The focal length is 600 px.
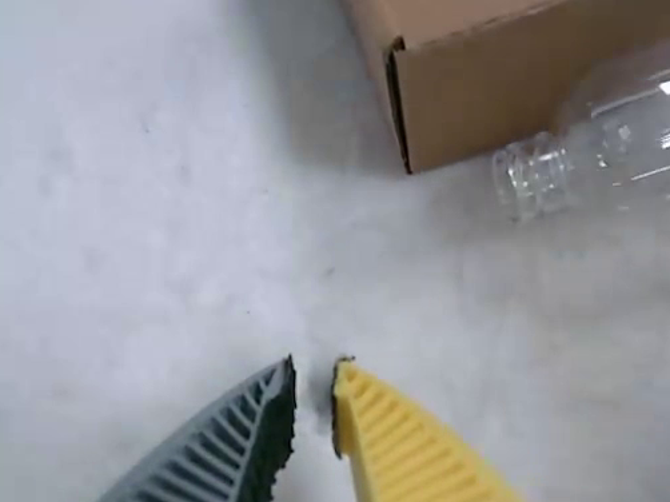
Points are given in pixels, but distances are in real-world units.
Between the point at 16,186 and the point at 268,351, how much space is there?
4.35 inches

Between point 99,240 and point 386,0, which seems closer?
point 386,0

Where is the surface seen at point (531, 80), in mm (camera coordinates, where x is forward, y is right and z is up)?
(143, 46, 40)

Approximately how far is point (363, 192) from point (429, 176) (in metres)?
0.019

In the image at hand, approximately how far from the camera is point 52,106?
8.50 inches

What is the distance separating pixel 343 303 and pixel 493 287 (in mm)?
39

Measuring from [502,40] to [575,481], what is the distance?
0.319 ft

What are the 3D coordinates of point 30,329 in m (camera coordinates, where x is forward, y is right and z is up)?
(0.181, -0.091, -0.023)

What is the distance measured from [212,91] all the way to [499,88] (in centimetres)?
9.9

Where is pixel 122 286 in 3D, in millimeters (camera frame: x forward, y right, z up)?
(180, -63, -11)

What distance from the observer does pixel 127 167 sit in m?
0.197

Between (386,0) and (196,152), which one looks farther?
(196,152)

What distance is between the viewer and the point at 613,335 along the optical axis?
5.64 inches

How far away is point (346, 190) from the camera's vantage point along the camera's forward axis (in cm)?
17.5

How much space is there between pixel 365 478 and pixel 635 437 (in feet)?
0.238

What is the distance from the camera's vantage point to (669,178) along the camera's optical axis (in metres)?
0.155

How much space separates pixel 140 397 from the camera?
0.164 metres

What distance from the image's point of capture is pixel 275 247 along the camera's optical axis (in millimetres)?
173

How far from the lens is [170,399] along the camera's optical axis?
16.2 cm

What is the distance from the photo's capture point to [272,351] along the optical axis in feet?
0.527
